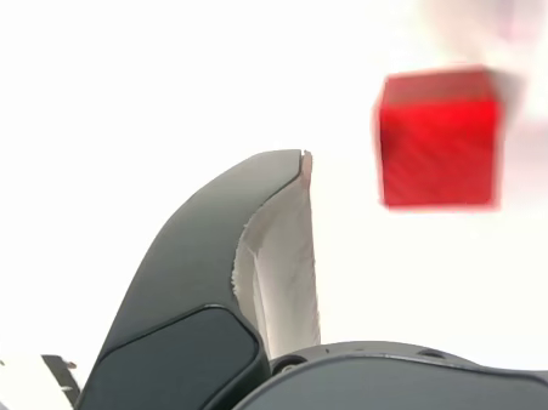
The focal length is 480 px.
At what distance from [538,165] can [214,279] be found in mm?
167

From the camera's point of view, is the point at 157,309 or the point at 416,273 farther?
the point at 416,273

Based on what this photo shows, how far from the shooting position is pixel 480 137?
6.04 inches

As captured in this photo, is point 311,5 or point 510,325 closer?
point 311,5

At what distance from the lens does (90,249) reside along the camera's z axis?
0.933 feet

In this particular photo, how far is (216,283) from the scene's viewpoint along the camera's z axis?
7.8 centimetres

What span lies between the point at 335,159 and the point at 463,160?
0.219ft

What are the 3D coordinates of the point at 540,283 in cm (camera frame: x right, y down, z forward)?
(12.8, 3.8, 21.8)

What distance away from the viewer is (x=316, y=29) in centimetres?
18.7

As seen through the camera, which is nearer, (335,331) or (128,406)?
(128,406)

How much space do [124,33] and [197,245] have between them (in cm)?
15.7

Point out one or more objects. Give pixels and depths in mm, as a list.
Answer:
- red cube (440, 138): 157 mm

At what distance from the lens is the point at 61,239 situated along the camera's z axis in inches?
11.28

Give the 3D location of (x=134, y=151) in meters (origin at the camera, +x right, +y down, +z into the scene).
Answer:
(-0.069, -0.027, 0.241)

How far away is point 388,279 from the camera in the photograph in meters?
0.240

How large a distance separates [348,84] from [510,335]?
0.511ft

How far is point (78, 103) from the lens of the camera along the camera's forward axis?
9.24 inches

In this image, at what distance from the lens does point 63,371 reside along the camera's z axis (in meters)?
0.356
